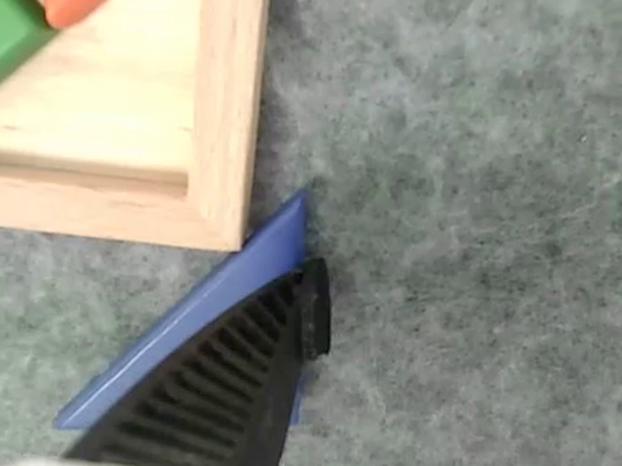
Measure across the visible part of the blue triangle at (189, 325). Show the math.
True span: about 6.6 cm
Endpoints: (78, 428), (305, 220)
Apparent span = sqrt((305 - 78)^2 + (428 - 220)^2) = 308 px
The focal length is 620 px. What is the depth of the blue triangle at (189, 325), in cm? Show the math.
Distance = focal length * true span / apparent span = 620 * 6.6 / 308 = 13.3 cm
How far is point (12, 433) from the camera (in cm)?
13.7
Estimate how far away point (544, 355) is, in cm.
13.6
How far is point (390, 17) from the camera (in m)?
0.118
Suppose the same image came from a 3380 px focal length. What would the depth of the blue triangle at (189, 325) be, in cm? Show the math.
Distance = focal length * true span / apparent span = 3380 * 6.6 / 308 = 72.4 cm
